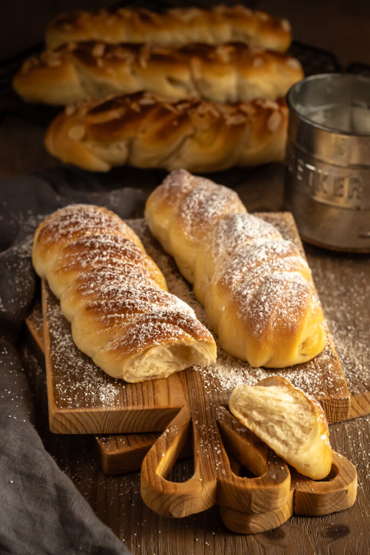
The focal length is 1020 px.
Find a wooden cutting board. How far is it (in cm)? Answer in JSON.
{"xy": [230, 469], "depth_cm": 66.7}
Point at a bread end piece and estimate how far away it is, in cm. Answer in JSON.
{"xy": [285, 423], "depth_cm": 67.0}
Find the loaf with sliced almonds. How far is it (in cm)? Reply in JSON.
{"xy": [157, 72], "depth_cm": 111.8}
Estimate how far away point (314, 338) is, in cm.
75.0
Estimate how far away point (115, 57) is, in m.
1.121
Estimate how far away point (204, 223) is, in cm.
85.5
